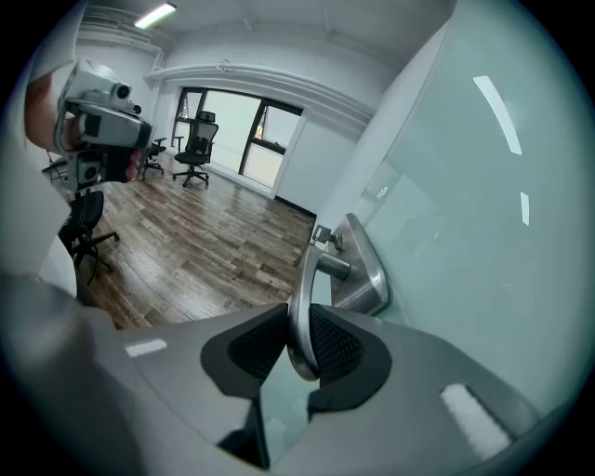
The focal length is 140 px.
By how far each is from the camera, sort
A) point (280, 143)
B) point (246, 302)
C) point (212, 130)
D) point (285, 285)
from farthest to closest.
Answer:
point (280, 143)
point (212, 130)
point (285, 285)
point (246, 302)

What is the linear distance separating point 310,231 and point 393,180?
6.525 ft

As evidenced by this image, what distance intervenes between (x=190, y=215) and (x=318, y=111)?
2.311 m

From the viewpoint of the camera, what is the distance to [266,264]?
1362 mm

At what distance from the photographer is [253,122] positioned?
2.086m

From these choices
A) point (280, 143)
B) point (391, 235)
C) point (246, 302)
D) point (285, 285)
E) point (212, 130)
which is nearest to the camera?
point (391, 235)

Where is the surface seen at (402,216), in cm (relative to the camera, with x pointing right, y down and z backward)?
(14.3, -2.6, -17.0)

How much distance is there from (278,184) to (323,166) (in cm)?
86.1

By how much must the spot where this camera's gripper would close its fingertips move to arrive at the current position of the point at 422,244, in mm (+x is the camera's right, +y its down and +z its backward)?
(140, -42, -16)

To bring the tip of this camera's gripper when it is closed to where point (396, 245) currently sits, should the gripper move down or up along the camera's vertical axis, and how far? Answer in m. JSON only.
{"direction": "up", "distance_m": 0.038}

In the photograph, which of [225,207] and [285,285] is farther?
[225,207]

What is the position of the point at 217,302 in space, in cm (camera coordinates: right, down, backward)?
(-60.9, 50.0, -87.7)

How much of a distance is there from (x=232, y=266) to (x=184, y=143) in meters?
3.379

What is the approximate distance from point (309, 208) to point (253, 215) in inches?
42.20

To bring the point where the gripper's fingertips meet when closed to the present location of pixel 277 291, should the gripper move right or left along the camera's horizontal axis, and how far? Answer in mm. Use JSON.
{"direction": "left", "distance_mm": 195}

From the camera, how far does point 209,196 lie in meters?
1.789

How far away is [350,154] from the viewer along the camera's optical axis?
76.82 inches

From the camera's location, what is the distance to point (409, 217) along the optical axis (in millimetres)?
156

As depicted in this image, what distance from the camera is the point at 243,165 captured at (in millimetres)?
2514

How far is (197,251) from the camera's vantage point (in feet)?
3.614

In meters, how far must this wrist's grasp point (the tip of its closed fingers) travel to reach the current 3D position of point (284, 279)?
1.275

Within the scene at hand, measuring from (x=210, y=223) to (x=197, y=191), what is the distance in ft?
2.636

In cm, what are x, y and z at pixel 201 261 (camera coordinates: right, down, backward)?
(-85.5, 23.5, -104.9)

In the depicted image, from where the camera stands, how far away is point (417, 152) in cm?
16.6

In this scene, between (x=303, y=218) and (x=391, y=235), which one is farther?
(x=303, y=218)

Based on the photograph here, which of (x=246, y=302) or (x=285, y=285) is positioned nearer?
(x=246, y=302)

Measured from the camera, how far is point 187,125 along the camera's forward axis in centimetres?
214.8
